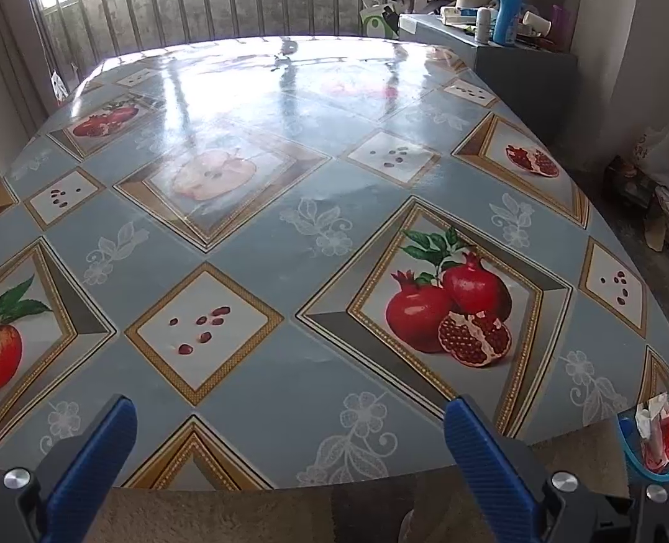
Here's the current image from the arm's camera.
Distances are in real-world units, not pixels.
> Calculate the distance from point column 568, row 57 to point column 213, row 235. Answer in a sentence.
Measured point to point, point column 568, row 57 and point column 213, row 235 are 134.3 cm apart.
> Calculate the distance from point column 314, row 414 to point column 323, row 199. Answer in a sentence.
Measured point to point, point column 314, row 414 and point column 323, row 199 are 15.2 cm apart.
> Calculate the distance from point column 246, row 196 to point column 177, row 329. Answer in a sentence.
Measured point to point, point column 246, row 196 and point column 177, row 329 are 11.4 cm apart.
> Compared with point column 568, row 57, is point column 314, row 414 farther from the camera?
No
